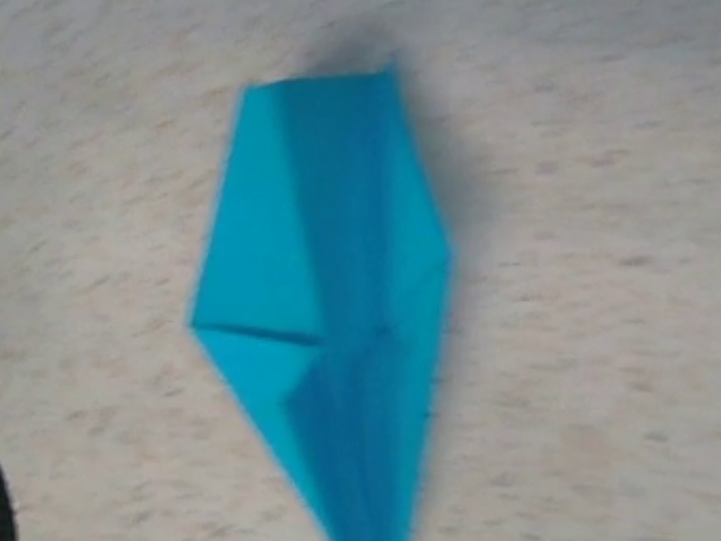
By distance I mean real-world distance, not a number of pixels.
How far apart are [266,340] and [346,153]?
0.07 m

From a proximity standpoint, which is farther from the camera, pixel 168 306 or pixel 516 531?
pixel 168 306

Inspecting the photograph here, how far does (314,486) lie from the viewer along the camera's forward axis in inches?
11.13

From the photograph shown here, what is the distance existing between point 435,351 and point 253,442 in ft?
0.26

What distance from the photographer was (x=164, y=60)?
0.34m

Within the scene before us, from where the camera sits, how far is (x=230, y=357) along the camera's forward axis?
309 mm

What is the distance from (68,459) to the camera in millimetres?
322

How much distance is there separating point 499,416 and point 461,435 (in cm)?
1.5

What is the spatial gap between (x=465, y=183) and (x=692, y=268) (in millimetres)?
87

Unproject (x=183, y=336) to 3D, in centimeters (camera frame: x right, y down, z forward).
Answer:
(-6.7, 2.4, 32.2)

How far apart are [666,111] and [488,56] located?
0.07 m

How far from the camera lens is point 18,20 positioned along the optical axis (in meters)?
0.36

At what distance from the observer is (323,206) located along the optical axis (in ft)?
0.95

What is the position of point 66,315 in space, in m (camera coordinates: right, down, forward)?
(-0.115, 0.017, 0.332)

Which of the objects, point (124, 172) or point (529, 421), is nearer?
point (529, 421)

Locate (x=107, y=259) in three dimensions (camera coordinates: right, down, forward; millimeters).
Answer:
(-100, -5, 333)

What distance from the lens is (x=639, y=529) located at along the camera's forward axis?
28.5 cm

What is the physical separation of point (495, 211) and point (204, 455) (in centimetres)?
14.0

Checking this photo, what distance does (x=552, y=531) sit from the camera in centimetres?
28.9

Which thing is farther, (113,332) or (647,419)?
(113,332)

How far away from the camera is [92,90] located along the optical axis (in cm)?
34.6
